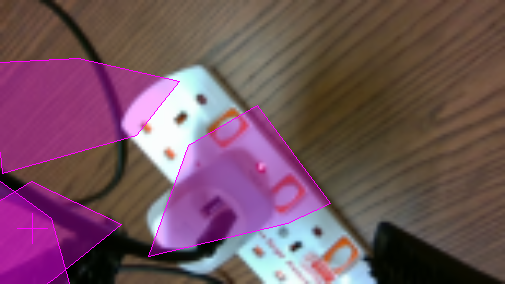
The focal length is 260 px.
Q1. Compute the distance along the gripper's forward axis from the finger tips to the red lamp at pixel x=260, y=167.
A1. approximately 6.5 centimetres

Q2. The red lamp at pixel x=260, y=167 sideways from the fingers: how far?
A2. right 0.6 centimetres

